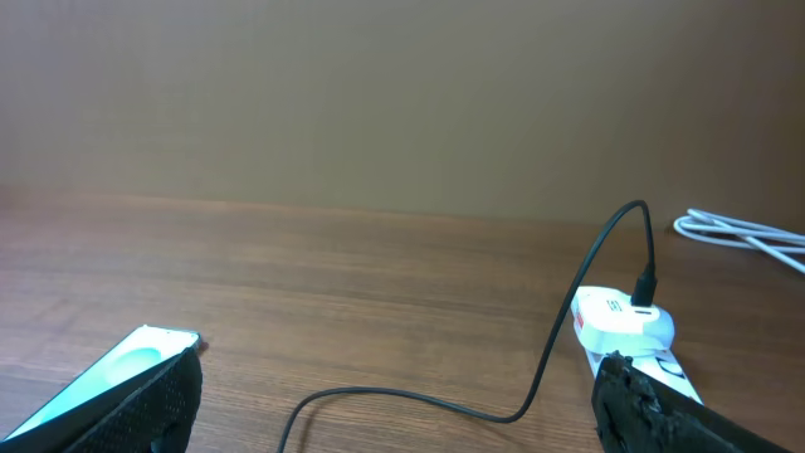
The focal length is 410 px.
**Question:** How far off are the gripper fingertips from the phone at [152, 345]? Answer in centimeters. Return JSON.
**Answer:** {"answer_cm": 35.1}

